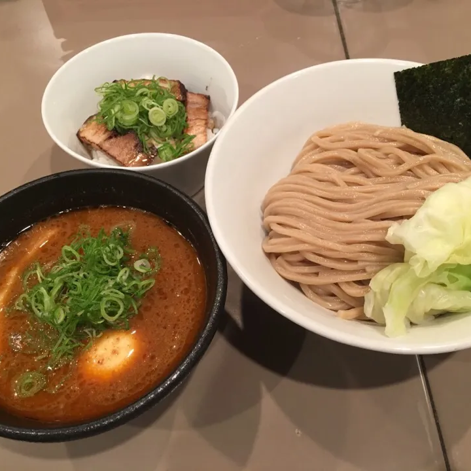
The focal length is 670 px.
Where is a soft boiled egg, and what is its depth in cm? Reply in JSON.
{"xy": [109, 354], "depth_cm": 36.6}
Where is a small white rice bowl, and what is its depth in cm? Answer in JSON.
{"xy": [140, 64], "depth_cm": 49.0}
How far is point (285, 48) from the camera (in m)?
0.562
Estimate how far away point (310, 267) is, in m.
0.380
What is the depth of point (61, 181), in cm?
39.0
